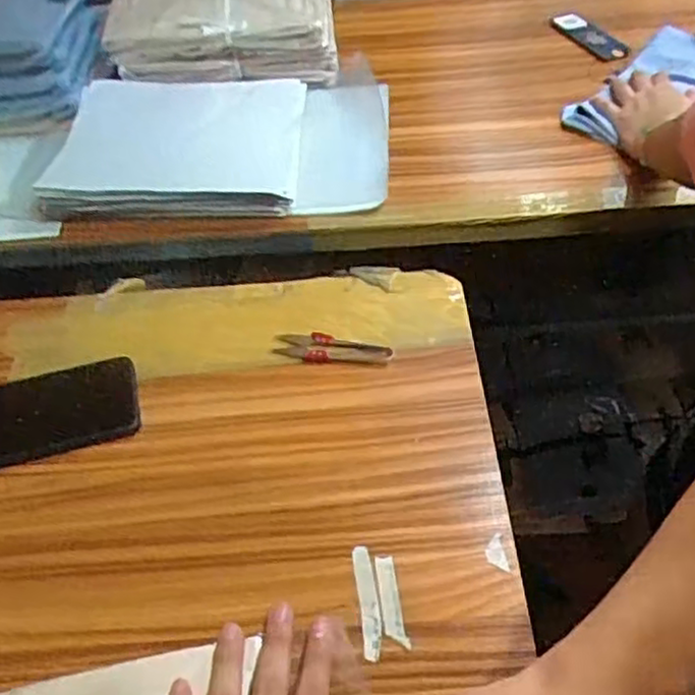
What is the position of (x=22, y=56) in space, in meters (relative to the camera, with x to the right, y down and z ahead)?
(-0.334, -0.299, 0.761)

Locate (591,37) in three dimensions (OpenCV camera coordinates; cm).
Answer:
(30.6, -38.8, 91.8)

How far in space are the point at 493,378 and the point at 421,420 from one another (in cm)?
96.2

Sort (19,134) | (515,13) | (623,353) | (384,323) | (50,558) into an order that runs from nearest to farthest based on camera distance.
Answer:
(50,558)
(384,323)
(19,134)
(515,13)
(623,353)

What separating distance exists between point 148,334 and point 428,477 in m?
0.281

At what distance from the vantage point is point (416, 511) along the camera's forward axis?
526 millimetres

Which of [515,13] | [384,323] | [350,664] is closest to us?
[350,664]

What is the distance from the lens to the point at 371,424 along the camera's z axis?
1.891 ft

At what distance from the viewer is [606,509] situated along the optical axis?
1330 mm

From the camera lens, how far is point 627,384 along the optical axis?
1.451 m

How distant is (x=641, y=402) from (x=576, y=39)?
0.795 m

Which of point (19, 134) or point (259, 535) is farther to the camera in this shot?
point (19, 134)

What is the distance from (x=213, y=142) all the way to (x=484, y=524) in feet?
1.435

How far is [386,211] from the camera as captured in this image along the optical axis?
72.7cm

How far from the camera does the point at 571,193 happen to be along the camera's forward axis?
737 millimetres

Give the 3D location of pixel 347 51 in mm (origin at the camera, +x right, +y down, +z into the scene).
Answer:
(0, -357, 888)

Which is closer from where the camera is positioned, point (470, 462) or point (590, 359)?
point (470, 462)

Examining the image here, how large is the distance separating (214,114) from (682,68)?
52.5 cm

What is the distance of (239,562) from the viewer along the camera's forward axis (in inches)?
19.94

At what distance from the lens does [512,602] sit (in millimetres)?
480

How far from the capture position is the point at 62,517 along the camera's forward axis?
0.533m

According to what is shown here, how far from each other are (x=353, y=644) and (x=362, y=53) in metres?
0.686
